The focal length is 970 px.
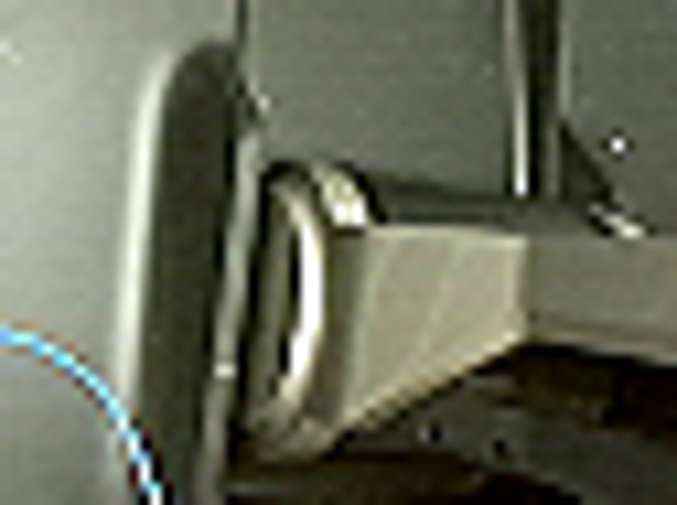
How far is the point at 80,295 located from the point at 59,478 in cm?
7.6

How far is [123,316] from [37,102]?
98mm

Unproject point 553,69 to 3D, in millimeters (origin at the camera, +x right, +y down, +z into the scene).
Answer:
(118, -101, 539)

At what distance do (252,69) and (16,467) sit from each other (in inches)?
8.81

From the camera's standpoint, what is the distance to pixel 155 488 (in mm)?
402

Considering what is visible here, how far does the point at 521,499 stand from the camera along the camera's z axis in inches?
20.22

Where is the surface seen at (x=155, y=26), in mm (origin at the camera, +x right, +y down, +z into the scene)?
(-82, -101, 431)

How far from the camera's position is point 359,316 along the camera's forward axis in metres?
0.34

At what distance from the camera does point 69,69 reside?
0.41m

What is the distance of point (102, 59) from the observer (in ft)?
1.37

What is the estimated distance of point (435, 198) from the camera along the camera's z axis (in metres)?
0.39

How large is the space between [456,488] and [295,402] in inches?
7.59

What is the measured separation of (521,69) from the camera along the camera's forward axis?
559mm

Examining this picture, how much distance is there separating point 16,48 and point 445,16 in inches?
9.67

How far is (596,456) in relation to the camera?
264 mm

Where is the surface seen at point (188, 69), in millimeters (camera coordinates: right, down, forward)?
(-67, -82, 429)

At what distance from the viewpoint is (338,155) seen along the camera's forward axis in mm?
500

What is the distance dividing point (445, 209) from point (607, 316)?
13.4 cm
